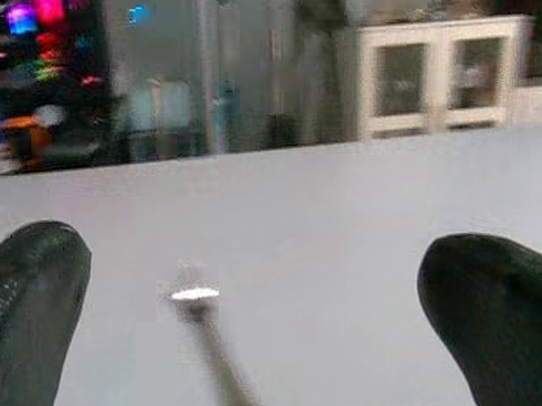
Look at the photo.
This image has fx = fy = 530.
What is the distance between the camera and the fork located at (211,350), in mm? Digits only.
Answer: 350
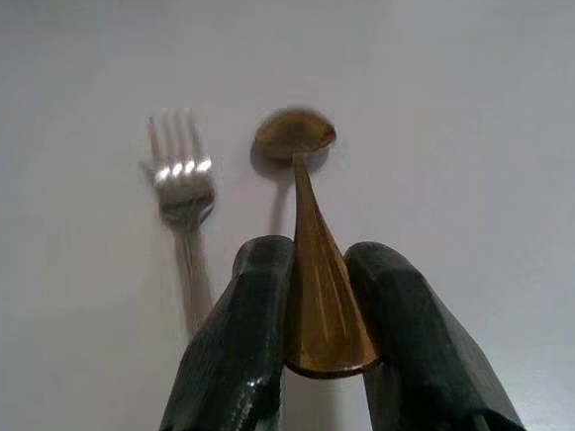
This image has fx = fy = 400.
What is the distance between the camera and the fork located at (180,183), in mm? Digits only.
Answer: 156
